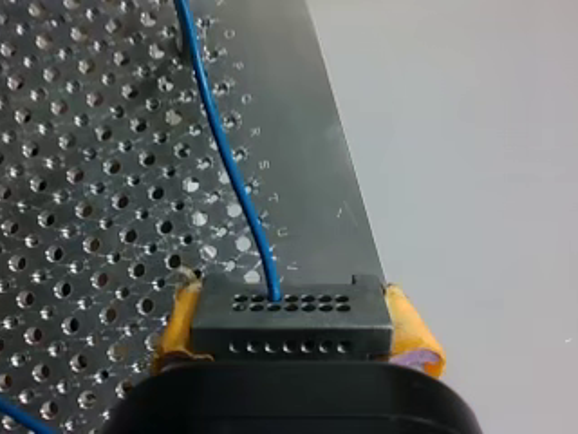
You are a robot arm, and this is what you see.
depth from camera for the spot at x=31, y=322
0.289 m
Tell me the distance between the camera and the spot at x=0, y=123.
0.303 m
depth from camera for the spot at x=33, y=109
0.305 m
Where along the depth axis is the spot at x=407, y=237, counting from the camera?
0.315 m
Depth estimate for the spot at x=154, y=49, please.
0.316 m
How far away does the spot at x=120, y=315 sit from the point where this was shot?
0.292 m
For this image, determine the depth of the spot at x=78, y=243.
0.296 m
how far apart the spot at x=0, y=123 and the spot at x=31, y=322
0.111 m
